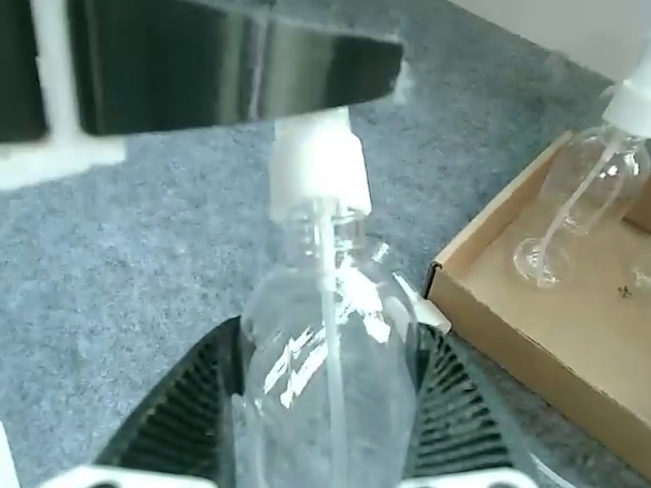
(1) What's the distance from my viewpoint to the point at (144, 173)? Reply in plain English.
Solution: Measured from the camera, the point at (144, 173) is 13.4 inches away.
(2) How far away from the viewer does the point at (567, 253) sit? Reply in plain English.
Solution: The distance between the lens and the point at (567, 253) is 11.7 inches.
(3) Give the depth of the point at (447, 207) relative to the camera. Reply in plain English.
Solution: Along the camera's viewing axis, the point at (447, 207) is 12.7 inches out.
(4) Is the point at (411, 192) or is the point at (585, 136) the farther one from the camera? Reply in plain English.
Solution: Of the point at (411, 192) and the point at (585, 136), the more distant from the viewpoint is the point at (411, 192).
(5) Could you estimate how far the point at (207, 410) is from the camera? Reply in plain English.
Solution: The photo places the point at (207, 410) at a depth of 3.5 inches.
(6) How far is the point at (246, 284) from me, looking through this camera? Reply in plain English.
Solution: The camera depth at the point at (246, 284) is 11.2 inches.
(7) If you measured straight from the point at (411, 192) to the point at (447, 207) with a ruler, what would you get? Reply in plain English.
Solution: The direct distance between the point at (411, 192) and the point at (447, 207) works out to 1.1 inches.
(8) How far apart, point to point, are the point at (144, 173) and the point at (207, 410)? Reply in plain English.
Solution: The distance from the point at (144, 173) to the point at (207, 410) is 11.1 inches.
